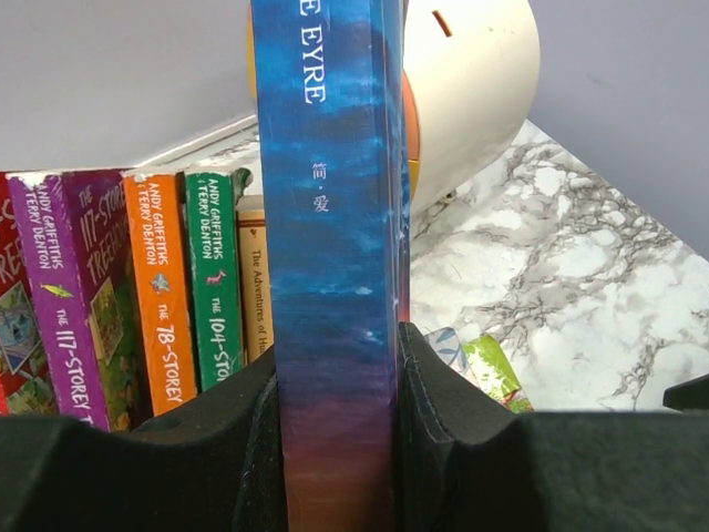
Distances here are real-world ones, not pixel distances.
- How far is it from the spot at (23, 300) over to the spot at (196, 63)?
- 0.364 metres
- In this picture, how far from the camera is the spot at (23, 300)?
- 0.251 metres
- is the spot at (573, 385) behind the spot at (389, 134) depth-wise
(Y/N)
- Y
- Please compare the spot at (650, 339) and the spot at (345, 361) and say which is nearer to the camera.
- The spot at (345, 361)
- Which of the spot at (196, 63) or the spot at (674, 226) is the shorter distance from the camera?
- The spot at (196, 63)
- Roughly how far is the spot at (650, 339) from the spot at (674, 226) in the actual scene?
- 0.207 metres
